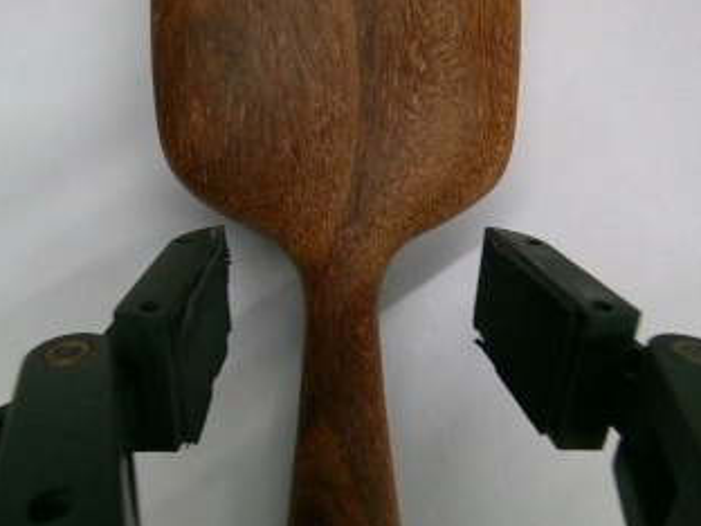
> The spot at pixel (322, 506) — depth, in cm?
9.1cm
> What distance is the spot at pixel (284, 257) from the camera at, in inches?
5.3in
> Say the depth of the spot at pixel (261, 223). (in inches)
3.8in
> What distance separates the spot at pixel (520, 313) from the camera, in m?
0.087m
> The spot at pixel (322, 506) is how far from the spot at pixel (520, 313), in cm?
5.1cm
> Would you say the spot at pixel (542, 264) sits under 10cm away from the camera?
yes
